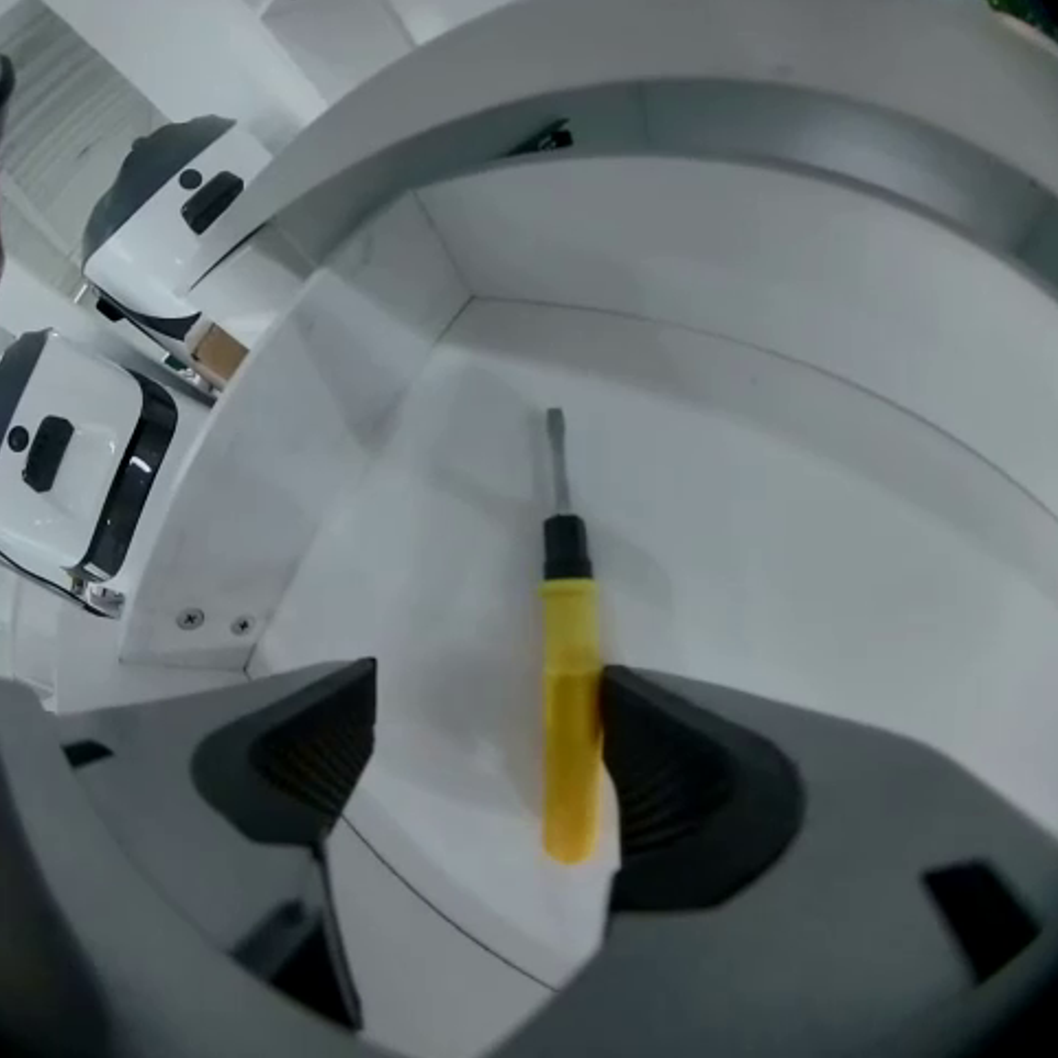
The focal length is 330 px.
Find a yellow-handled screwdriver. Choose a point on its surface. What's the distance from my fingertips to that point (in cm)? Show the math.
Where the fingertips would meet: pixel (464, 657), depth ≈ 10.7 cm
Yellow-handled screwdriver: pixel (569, 688), depth ≈ 10.1 cm
Forward = object depth - fingertip depth = 10.1 - 10.7 = -0.6 cm
Right of the fingertips ≈ 3.6 cm
Down from the fingertips ≈ 1.0 cm
Distance = √(forward² + right² + down²) = √((-0.6)² + 3.6² + 1.0²) = 3.8 cm
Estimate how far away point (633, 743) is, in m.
0.066
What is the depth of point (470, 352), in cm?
17.8
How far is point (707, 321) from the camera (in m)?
0.121
